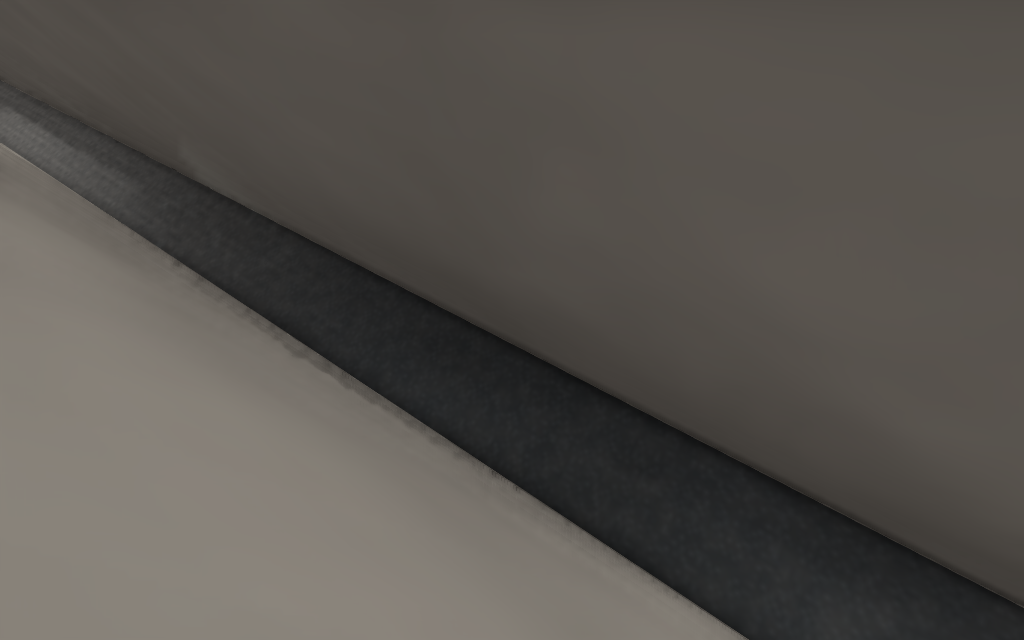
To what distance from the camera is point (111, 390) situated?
0.13 metres

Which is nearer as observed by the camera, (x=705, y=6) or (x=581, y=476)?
(x=705, y=6)

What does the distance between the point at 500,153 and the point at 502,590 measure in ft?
1.01

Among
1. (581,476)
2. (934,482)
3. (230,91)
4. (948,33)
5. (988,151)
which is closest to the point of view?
(948,33)

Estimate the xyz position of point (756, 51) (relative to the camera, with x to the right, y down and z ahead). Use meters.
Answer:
(0.108, -0.119, 0.185)

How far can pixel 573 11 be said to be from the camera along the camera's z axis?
214 mm

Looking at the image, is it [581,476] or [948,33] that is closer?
[948,33]

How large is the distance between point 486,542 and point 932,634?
31.67 inches

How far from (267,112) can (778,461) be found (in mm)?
889

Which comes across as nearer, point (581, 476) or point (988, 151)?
point (988, 151)

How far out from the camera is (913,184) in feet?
0.65

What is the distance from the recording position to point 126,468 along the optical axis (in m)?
0.10

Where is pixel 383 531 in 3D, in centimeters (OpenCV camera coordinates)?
(-4.9, 8.0, 15.8)

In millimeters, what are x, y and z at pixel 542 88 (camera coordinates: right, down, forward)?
(20, -148, 267)

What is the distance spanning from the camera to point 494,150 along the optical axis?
0.35 metres

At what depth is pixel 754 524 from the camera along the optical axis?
2.327 feet

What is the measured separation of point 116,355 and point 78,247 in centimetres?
31.2

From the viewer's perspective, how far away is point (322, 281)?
3.681ft

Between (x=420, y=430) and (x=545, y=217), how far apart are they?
458 mm

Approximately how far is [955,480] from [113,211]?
7.042ft

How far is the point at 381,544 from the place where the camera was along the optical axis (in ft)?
0.48

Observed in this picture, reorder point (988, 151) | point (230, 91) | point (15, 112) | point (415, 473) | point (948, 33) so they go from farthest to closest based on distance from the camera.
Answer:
1. point (15, 112)
2. point (230, 91)
3. point (415, 473)
4. point (988, 151)
5. point (948, 33)

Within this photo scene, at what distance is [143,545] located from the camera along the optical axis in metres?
0.08
